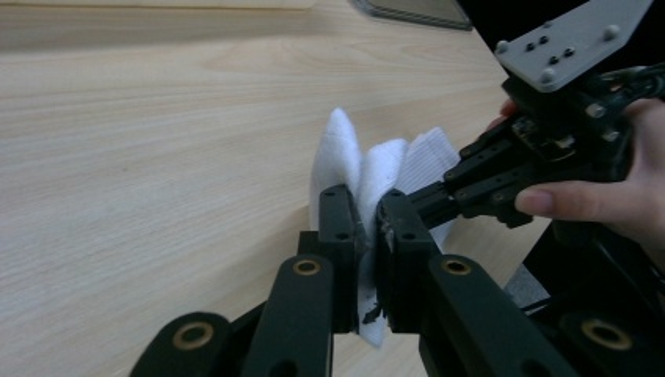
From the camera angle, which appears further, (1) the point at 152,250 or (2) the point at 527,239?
(2) the point at 527,239

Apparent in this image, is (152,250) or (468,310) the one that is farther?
(152,250)

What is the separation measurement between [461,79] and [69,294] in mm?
457

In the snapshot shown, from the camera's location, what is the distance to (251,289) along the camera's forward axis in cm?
17.1

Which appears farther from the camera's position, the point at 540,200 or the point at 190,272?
the point at 540,200

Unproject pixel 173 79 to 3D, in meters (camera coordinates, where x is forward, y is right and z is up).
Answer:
(0.199, -0.094, 0.064)

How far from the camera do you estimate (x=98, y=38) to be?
18.3 cm

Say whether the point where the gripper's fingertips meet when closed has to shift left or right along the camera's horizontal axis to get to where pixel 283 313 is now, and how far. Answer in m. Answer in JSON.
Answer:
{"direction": "left", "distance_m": 0.018}

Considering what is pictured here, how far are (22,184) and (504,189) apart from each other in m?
0.24

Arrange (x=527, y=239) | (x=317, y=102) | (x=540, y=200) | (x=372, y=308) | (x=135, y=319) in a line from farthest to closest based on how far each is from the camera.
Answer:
(x=527, y=239), (x=317, y=102), (x=540, y=200), (x=135, y=319), (x=372, y=308)

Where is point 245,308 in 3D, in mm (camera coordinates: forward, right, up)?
(165, -42, -58)

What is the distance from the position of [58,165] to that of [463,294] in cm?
16.9

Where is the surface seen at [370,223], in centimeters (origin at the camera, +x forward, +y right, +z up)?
(9.9, 1.1, -1.0)

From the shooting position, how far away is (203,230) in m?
0.17

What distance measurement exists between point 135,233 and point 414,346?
172 mm

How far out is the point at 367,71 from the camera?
32.7cm

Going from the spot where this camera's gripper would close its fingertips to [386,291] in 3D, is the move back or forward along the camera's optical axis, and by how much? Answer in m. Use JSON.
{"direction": "back", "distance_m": 0.032}

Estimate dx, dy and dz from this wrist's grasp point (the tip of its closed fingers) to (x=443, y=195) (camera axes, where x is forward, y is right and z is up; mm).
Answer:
(108, 62, 3)

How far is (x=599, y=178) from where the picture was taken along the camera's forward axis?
18.3 centimetres

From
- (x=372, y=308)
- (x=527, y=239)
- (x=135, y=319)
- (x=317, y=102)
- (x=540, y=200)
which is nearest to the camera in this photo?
(x=372, y=308)

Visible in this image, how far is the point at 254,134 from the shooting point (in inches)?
8.49

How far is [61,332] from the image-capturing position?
12.4 centimetres

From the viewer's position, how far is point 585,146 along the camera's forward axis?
0.18 metres

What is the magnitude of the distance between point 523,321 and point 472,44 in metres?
0.58

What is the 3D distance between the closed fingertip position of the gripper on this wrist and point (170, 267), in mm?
97

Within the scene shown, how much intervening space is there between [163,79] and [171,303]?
0.13 metres

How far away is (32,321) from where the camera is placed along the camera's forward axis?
0.12 metres
